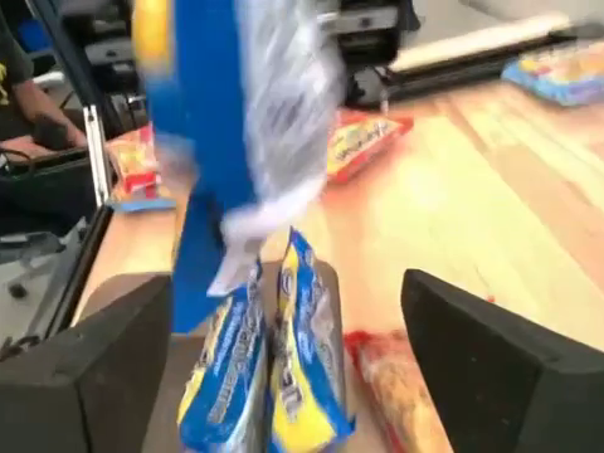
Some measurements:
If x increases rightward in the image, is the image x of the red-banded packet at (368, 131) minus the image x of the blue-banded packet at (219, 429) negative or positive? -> Positive
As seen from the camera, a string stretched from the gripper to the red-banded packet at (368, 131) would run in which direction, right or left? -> Right
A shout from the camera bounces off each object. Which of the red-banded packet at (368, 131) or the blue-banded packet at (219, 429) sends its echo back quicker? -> The blue-banded packet
